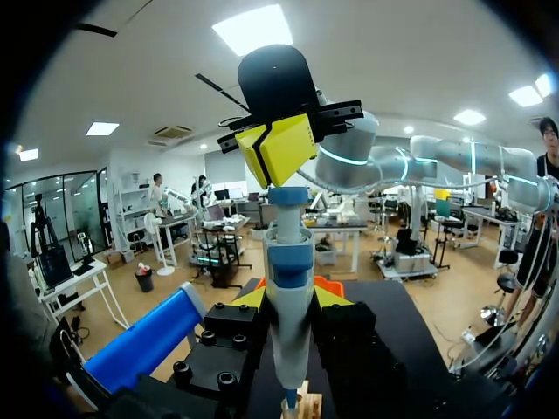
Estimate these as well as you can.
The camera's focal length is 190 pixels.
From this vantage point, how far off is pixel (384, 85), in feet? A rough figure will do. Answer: Looks like 6 feet.
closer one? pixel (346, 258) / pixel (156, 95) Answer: That would be pixel (156, 95).
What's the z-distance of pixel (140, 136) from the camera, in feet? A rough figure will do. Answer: Pixel (140, 136) sits about 9 feet away.
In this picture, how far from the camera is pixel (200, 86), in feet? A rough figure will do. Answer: 6 feet or so.
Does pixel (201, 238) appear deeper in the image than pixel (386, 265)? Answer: yes
